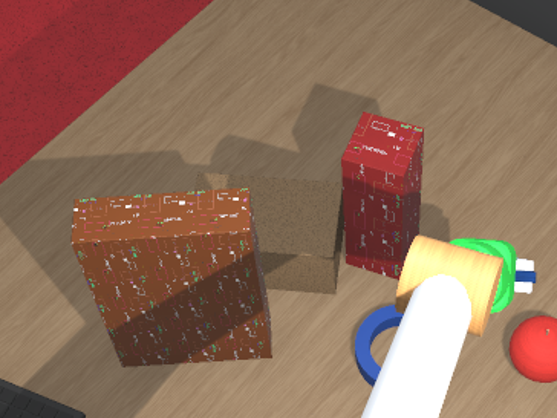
Question: What distance separates point <136, 270> from the box near <381, 193>?
Answer: 29 cm

Question: What distance separates point <253, 95> from point <107, 210>?
Answer: 49 cm

Question: What distance separates point <204, 45> from point <156, 359>?
Answer: 51 cm

Question: What distance separates point <387, 323> from point <369, 26>?
Answer: 49 cm

Question: Can you tell how far the box near <381, 193> is from the camera?
Answer: 130 cm

Question: Estimate the distance from the camera to point <204, 45>.
Answer: 169 cm

Question: Distance of point <136, 270> from the lens?
Answer: 122 cm

Question: Tell me the distance between the camera and point <107, 210>.
Answer: 119 cm

